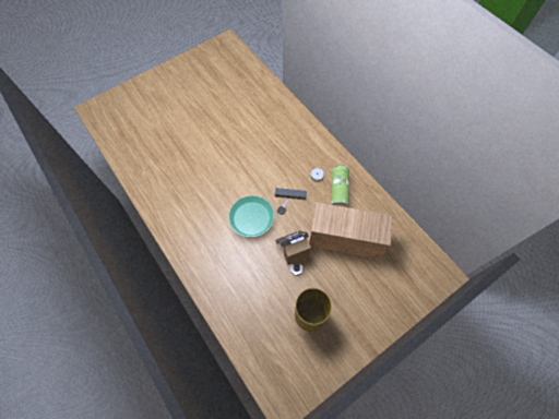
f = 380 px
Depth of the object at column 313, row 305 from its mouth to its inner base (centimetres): 13cm
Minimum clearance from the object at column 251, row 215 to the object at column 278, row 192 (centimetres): 3cm
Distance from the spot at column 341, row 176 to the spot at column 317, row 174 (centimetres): 8cm
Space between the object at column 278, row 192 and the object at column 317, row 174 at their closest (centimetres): 5cm
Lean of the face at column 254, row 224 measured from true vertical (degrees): 90°
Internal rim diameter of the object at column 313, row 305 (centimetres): 8cm
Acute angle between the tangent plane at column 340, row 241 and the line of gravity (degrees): 1°
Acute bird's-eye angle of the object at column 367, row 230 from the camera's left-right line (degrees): 11°
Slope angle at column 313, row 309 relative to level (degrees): 1°
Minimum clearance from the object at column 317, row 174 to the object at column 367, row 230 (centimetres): 13cm
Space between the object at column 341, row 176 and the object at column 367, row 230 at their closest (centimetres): 4cm
